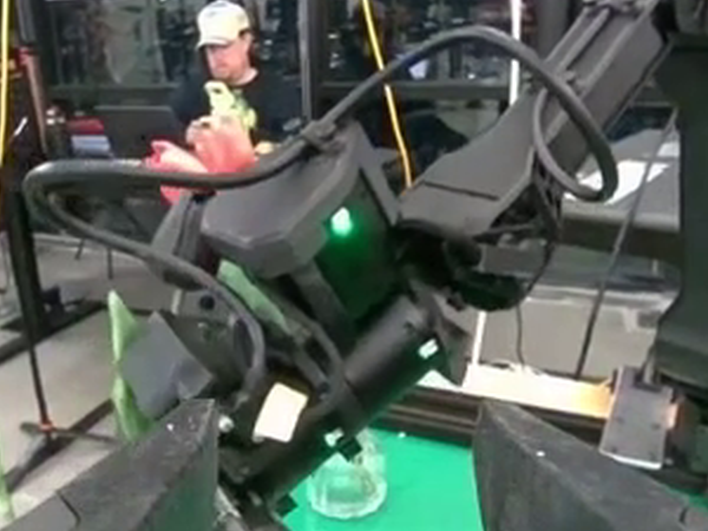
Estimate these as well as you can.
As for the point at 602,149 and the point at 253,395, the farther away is the point at 602,149.
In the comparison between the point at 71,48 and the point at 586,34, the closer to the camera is the point at 586,34.
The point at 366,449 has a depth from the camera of 62.9 cm.
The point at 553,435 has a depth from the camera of 9.6 cm.
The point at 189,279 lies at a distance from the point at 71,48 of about 361.3 cm.
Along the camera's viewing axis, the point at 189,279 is 33.4 cm out.
